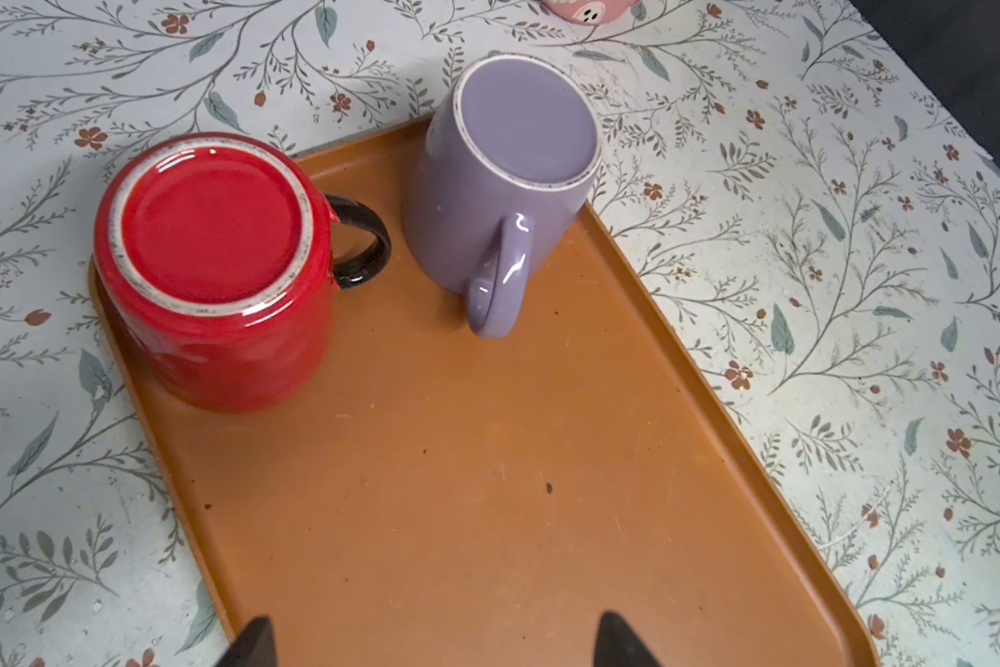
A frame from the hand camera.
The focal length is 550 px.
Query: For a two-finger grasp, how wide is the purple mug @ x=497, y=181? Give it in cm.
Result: around 7.7 centimeters
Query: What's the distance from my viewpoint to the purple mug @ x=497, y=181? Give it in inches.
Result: around 9.3 inches
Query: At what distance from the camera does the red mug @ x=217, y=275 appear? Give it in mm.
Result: around 194 millimeters
